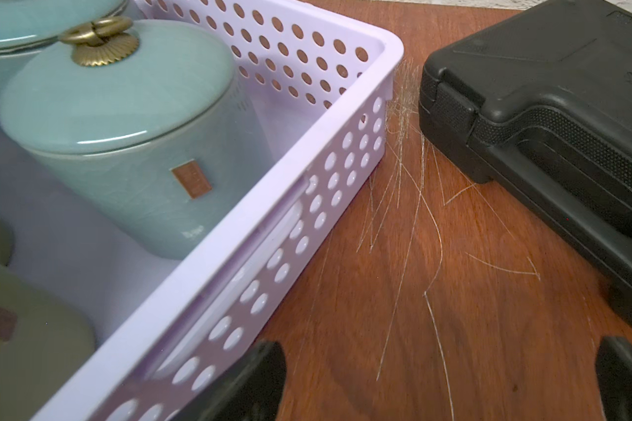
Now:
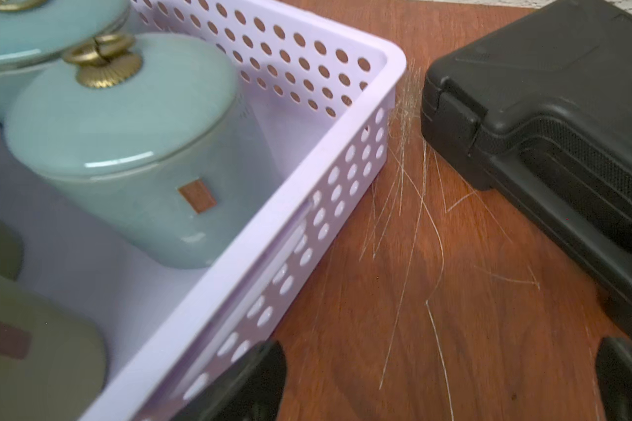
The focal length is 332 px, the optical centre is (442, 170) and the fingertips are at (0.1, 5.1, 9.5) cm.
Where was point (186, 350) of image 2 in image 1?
[173, 323]
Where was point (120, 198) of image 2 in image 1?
[113, 177]
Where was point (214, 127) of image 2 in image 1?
[210, 108]
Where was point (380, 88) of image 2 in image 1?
[376, 74]
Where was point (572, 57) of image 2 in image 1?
[569, 49]
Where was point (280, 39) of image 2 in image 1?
[278, 31]
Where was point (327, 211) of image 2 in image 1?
[324, 199]
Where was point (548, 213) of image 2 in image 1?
[547, 201]
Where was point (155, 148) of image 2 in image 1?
[150, 127]
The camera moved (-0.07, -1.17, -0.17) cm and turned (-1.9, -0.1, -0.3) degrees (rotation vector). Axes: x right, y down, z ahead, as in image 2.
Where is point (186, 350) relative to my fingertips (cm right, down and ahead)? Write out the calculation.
Same point in image 1: (173, 323)
Lens distortion: small
With the camera's turn undone = (173, 323) rotated by (1.9, 0.1, 0.3) degrees = (177, 308)
Disparity in y = 308 - 350 = -42 px
Pixels from centre = 308 - 170 = 138 px
Depth = (focal length · move down - pixels from centre · move ahead) / disparity = (332 · (-1.17) - 138 · (-0.17)) / (-42) = (-388.44 - (-23.46)) / (-42) = -364.98 / (-42) = 8.7 cm
Right of the camera ≈ -6.7 cm
Down from the camera ≈ 4.4 cm
From the fingertips = (right, down, depth) - fingertips = (-6.7, 4.4, 8.7) - (0.1, 5.1, 9.5) = (-6.8, -0.7, -0.8) cm
Is that point where the fingertips would close? no
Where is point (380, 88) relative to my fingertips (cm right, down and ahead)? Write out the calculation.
Same point in image 1: (376, 74)
Lens distortion: small
With the camera's turn undone = (376, 74) rotated by (1.9, 0.1, 0.3) degrees = (376, 62)
Disparity in y = 62 - 88 = -26 px
Pixels from centre = 62 - 170 = -108 px
Depth = (focal length · move down - pixels from centre · move ahead) / disparity = (332 · (-1.17) - (-108) · (-0.17)) / (-26) = (-388.44 - 18.36) / (-26) = -406.8 / (-26) = 15.6 cm
Right of the camera ≈ -2.9 cm
Down from the camera ≈ -3.6 cm
From the fingertips = (right, down, depth) - fingertips = (-2.9, -3.6, 15.6) - (0.1, 5.1, 9.5) = (-3.0, -8.7, 6.1) cm
Is that point where the fingertips would close? no
